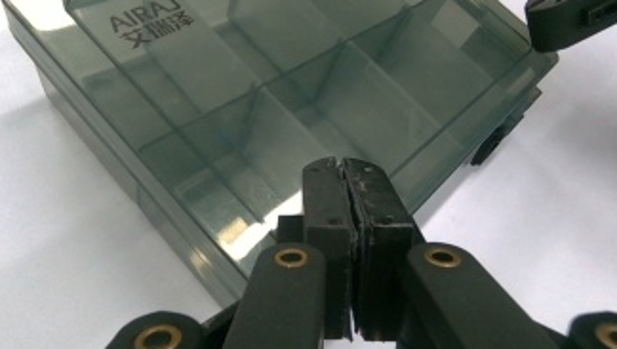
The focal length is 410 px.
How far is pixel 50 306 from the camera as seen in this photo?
125 millimetres

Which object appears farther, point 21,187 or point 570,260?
point 570,260

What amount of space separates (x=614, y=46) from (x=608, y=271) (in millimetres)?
217

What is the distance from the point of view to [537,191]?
22.4 centimetres

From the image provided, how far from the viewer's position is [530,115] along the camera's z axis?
0.841ft

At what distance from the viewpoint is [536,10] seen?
188mm

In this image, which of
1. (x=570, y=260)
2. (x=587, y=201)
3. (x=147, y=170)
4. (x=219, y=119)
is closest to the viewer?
(x=147, y=170)

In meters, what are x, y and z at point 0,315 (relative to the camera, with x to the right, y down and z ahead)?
(-0.093, 0.043, 0.120)

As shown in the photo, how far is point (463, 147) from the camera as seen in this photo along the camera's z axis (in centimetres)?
15.9

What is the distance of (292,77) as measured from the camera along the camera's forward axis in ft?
0.520

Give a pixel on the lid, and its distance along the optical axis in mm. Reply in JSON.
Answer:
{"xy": [275, 82], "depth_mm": 151}

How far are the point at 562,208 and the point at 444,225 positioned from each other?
80 millimetres

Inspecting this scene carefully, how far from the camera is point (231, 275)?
106 mm

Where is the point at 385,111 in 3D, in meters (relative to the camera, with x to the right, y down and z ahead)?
(0.032, -0.026, 0.173)

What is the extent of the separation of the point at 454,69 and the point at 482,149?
0.041 m

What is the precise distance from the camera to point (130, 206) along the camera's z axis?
0.150 m

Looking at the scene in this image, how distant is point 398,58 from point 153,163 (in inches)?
5.73

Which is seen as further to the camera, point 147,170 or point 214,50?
point 214,50
